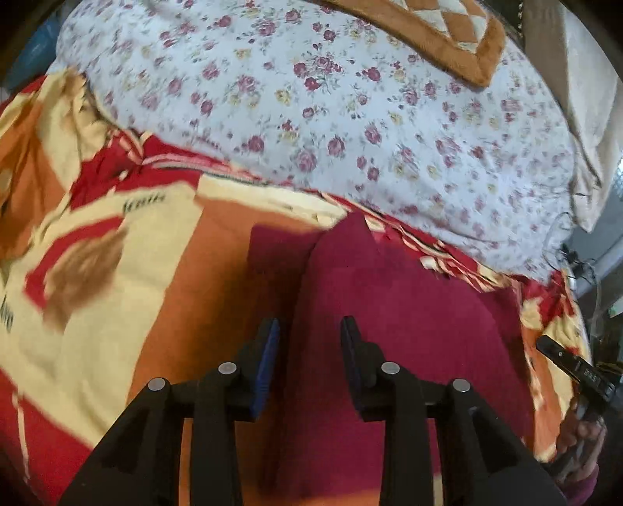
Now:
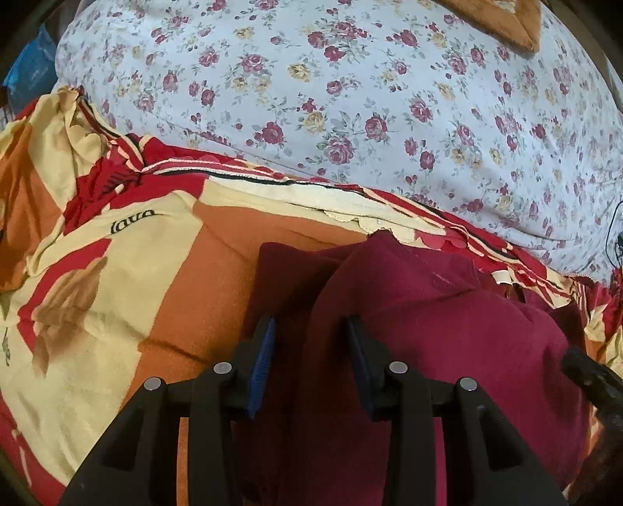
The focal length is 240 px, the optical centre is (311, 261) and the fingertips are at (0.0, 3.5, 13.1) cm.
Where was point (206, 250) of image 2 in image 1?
[206, 235]
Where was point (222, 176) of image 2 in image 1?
[212, 174]
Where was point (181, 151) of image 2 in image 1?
[177, 150]
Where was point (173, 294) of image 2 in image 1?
[179, 271]
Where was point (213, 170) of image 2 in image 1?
[205, 169]
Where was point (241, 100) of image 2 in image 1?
[234, 114]
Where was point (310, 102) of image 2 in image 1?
[289, 123]
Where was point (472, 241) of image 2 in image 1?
[407, 238]
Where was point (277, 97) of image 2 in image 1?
[263, 115]
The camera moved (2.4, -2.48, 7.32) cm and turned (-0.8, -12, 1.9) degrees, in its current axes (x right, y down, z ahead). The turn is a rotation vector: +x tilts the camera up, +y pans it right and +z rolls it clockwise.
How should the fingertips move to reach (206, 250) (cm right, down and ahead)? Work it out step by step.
In image 1: (206, 235)
Lens distortion: small
With the camera's turn undone = (206, 235) rotated by (0.8, 12, -1.9) degrees = (261, 236)
Shift in x = 261 - 206 = 55 px
Pixels from centre = 261 - 311 = -50 px
Depth = (focal length * move right - pixels from centre * move ahead) / shift = (240 * 2.4 - (-50) * 7.32) / 55 = (576 - (-366)) / 55 = 942 / 55 = 17.1 cm
Right of the camera ~ -8.0 cm
Down from the camera ~ -0.8 cm
From the fingertips = (right, down, depth) - fingertips = (-8.0, -0.8, 17.1) - (0.0, 3.5, 13.1) = (-8.0, -4.3, 4.0) cm
Between the fingers? no
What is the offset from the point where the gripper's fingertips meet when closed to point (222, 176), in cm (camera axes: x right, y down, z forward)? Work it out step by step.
In image 1: (212, 174)
Lens distortion: too large to triangulate
Depth ~ 23.8 cm
Right of the camera ~ -9.8 cm
Down from the camera ~ -9.3 cm
From the fingertips = (right, down, depth) - fingertips = (-9.8, -9.3, 23.8) - (0.0, 3.5, 13.1) = (-9.8, -12.8, 10.7) cm
Between the fingers? no
